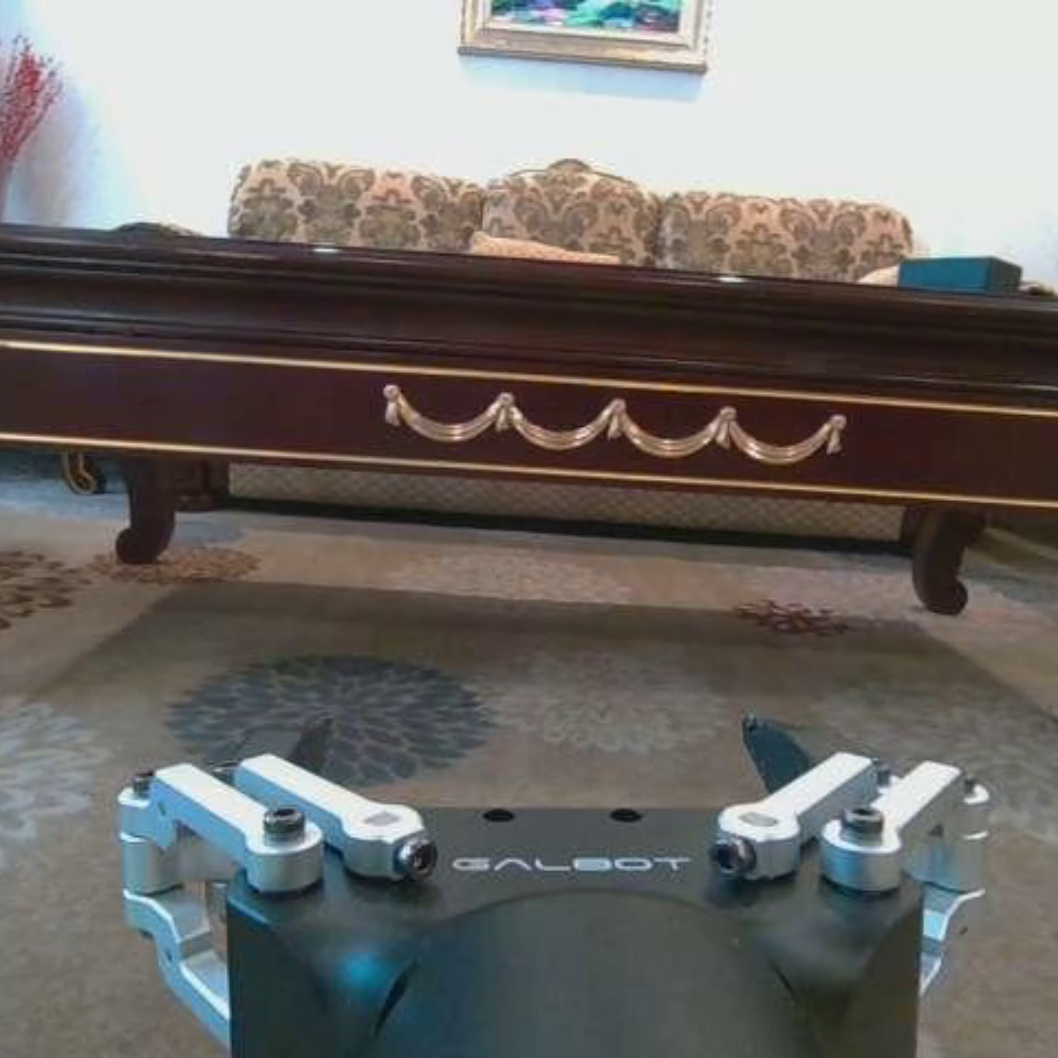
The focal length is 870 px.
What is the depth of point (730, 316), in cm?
82.2
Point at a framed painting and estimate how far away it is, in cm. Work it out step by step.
Pixel: (585, 38)
Opposite edges: (461, 36), (706, 36)
Size in pixels = 706 - 461 = 245 px
Actual size ≈ 78.2 cm
Depth = focal length · actual size / size in pixels = 870 · 78.2 / 245 = 277.7 cm
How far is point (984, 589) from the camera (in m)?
1.853
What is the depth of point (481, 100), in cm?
278.5
